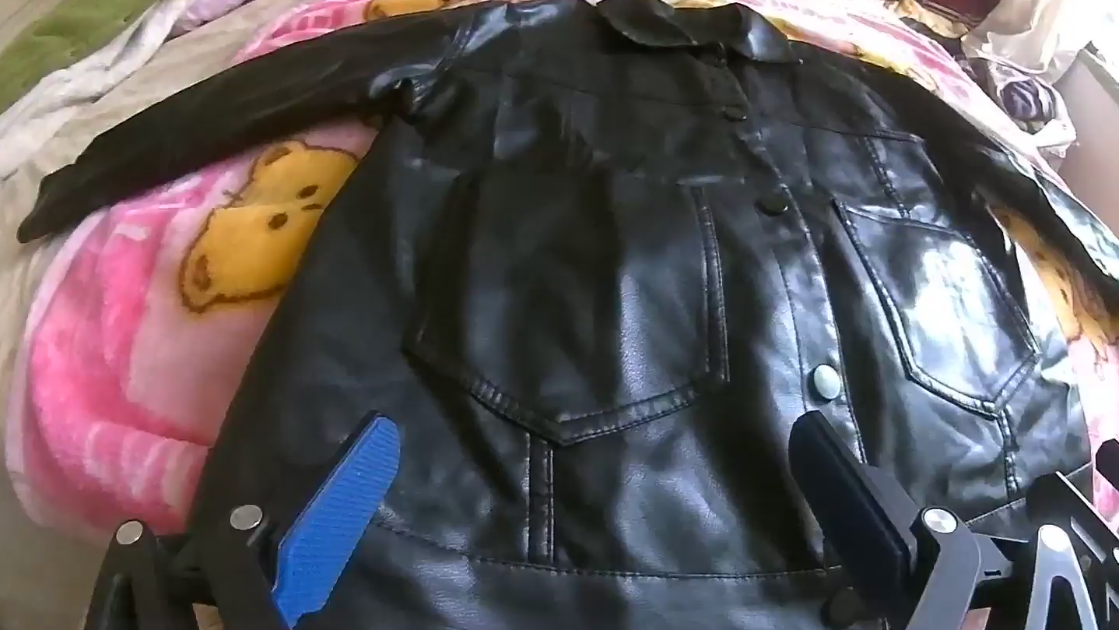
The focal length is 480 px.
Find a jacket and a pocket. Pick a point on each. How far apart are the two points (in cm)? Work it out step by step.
Jacket: at (623, 235), depth ~ 22.2 cm
Pocket: at (572, 301), depth ~ 19.7 cm
Offset in the image plane ~ 3.8 cm
Depth offset = 22.2 - 19.7 = 2.5 cm
Straight-line distance = sqrt(offset in the image plane**2 + depth offset**2) = sqrt(3.8**2 + 2.5**2) = 4.5 cm
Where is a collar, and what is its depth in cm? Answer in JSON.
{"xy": [636, 13], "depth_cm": 39.4}
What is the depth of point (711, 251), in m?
0.22
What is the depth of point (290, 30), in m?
0.39
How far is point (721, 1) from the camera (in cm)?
54.2
